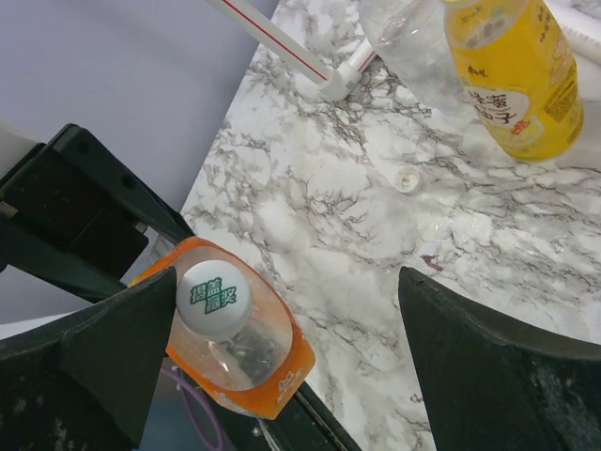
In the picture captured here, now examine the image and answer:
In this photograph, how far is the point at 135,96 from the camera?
651 millimetres

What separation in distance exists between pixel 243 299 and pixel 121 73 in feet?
2.055

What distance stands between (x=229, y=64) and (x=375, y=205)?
47.3 centimetres

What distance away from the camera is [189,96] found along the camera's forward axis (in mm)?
708

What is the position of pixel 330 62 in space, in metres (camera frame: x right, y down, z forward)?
(0.041, -0.252, 0.557)

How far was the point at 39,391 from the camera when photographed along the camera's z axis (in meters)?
0.070

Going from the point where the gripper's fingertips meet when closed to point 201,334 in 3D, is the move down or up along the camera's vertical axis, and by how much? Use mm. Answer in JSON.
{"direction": "down", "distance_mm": 23}

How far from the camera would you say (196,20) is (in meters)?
0.660

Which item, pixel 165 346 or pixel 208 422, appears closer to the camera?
pixel 165 346

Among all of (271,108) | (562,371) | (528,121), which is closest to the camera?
(562,371)

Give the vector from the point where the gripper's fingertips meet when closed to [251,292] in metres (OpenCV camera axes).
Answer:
(-0.016, 0.007, 0.005)

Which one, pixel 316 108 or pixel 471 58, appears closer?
pixel 471 58

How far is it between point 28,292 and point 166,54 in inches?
20.19

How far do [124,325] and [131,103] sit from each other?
657 millimetres

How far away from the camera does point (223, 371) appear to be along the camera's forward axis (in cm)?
17.5

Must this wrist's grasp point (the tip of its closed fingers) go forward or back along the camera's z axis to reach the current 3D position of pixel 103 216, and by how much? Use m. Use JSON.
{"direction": "forward", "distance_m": 0.100}

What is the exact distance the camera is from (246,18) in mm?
381

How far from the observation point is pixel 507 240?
33.8 cm

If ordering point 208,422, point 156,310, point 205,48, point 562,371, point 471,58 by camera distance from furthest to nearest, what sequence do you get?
point 205,48
point 208,422
point 471,58
point 156,310
point 562,371

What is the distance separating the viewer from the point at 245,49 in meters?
0.735

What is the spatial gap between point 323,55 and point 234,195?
272 mm

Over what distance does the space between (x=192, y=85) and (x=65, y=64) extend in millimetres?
208

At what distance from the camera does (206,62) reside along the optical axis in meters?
0.701

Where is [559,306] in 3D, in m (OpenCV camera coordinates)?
(0.211, 0.065, 0.300)

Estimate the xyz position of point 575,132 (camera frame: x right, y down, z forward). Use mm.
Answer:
(229, -81, 306)

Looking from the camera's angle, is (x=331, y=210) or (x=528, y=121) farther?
(x=331, y=210)

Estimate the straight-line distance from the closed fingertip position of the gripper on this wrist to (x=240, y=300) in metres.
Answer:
0.022
